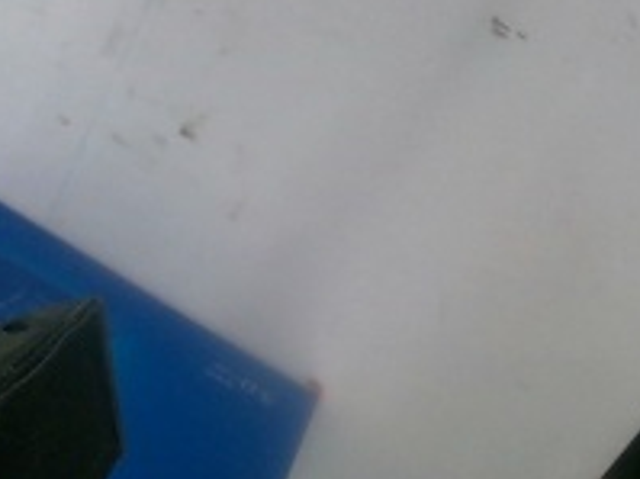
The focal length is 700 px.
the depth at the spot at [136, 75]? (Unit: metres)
0.323 meters

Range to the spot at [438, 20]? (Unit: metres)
0.297 meters

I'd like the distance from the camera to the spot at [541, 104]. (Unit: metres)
0.297 meters

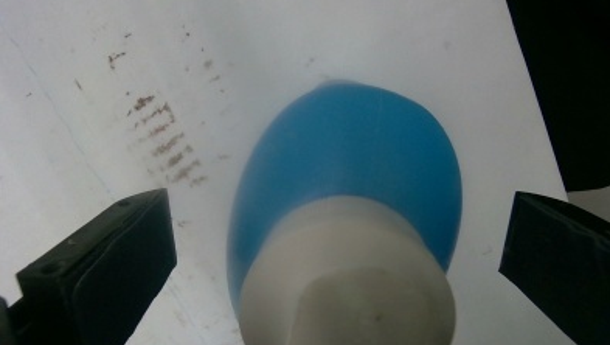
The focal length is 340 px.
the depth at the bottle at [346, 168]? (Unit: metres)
0.063 meters

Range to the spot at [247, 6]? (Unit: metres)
0.215 meters

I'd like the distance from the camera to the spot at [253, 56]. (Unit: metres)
0.222 meters

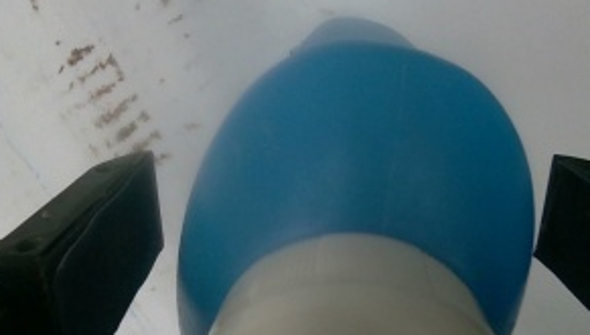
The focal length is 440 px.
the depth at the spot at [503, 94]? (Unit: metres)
0.208 meters

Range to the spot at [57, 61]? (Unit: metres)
0.225 meters

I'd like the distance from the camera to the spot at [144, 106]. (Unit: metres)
0.228 meters

